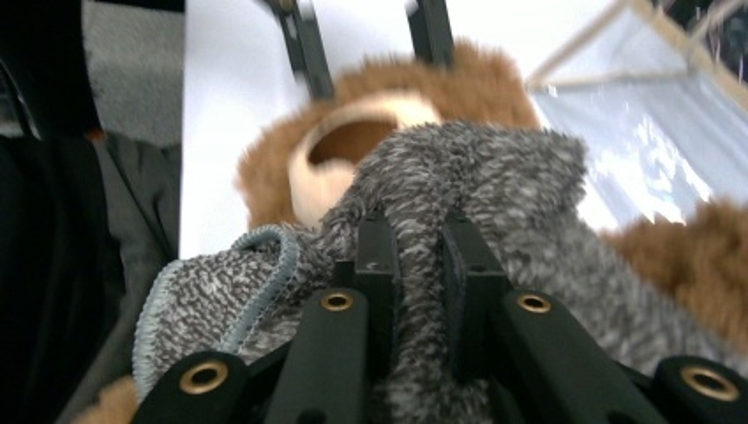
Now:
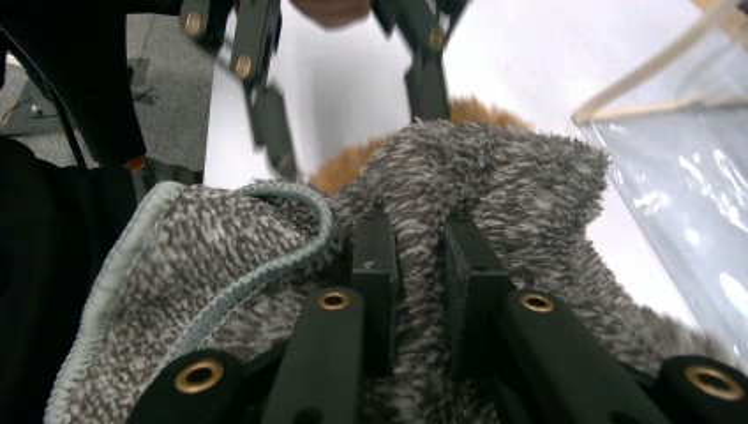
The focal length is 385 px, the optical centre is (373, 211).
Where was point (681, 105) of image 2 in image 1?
[613, 74]
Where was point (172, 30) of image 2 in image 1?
[116, 22]
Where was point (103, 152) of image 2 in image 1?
[54, 130]
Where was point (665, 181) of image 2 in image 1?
[606, 138]
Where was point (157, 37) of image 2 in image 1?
[100, 29]
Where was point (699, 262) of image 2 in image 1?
[635, 202]
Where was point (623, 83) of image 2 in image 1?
[568, 49]
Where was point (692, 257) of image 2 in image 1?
[630, 198]
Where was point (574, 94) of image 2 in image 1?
[525, 66]
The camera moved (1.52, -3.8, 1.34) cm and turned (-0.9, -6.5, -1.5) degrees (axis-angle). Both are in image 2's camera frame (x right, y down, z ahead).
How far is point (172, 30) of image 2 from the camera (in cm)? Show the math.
Match in image 1: (116, 22)
Lens distortion: small
Corrected for the turn = (116, 22) rotated by (0.9, 6.5, 1.5) degrees = (178, 21)
Shift in y = 21 - 30 = -9 px, too small to triangulate
Depth by eye: about 144.5 cm
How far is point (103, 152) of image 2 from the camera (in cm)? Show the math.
Match in image 1: (54, 130)
Lens distortion: small
Corrected for the turn = (54, 130) rotated by (0.9, 6.5, 1.5) degrees = (123, 123)
Shift in y = 123 - 152 = -29 px
Pixels from centre = 123 - 211 = -88 px
Depth = (focal length * move down - pixels from centre * move ahead) / shift = (385 * (-3.8) - (-88) * 1.34) / (-29) = (-1463 - (-117.92)) / (-29) = -1345.08 / (-29) = 46.4 cm
